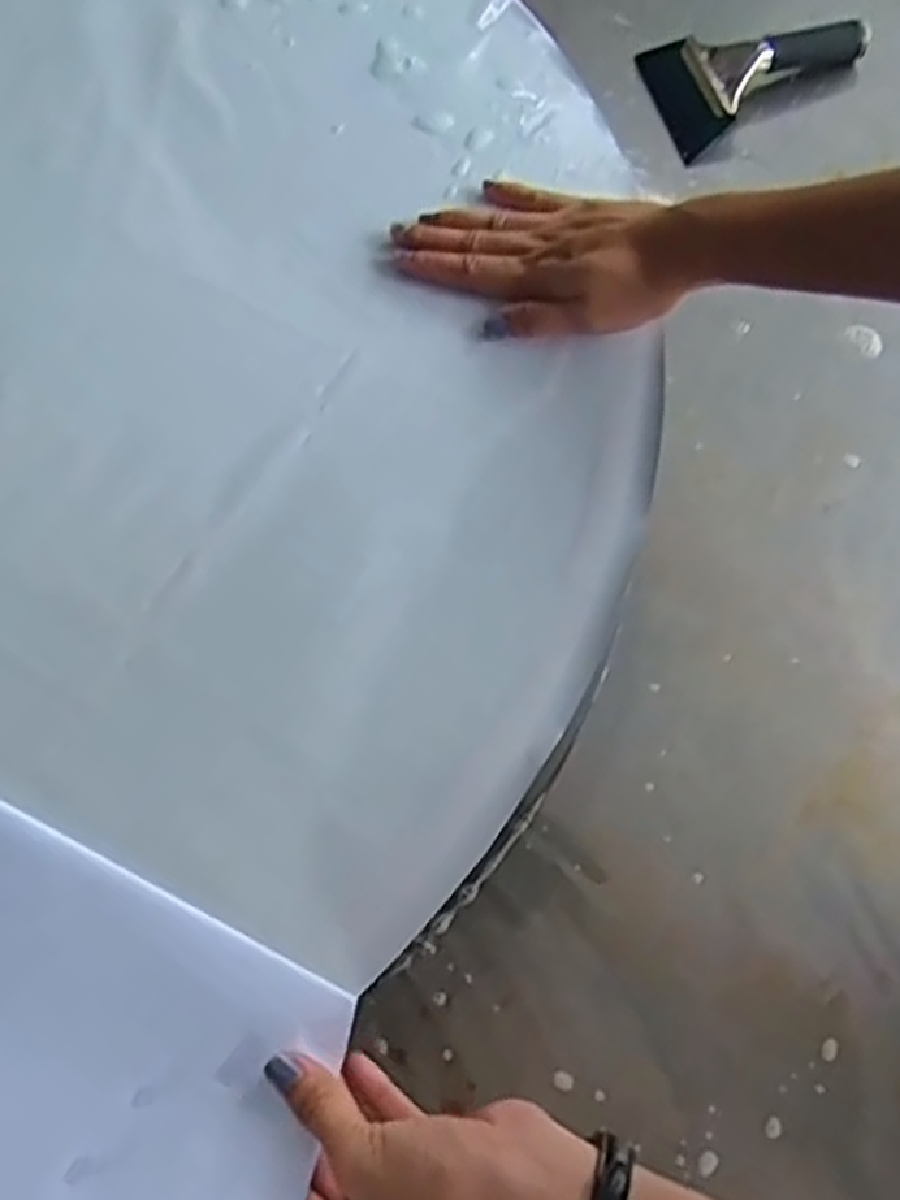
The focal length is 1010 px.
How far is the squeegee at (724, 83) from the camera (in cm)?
80.8
